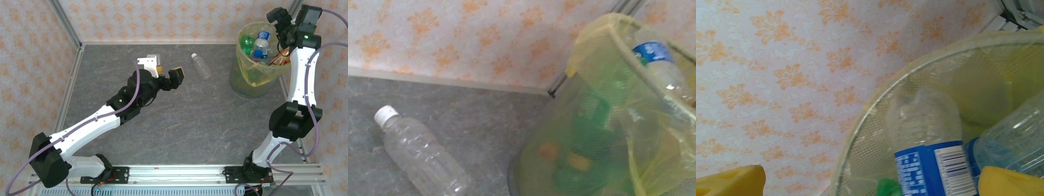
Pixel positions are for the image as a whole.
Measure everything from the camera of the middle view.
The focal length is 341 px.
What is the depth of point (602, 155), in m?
0.41
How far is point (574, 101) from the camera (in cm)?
44.3
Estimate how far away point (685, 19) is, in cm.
66.0
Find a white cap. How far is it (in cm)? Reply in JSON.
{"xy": [386, 112], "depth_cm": 46.8}
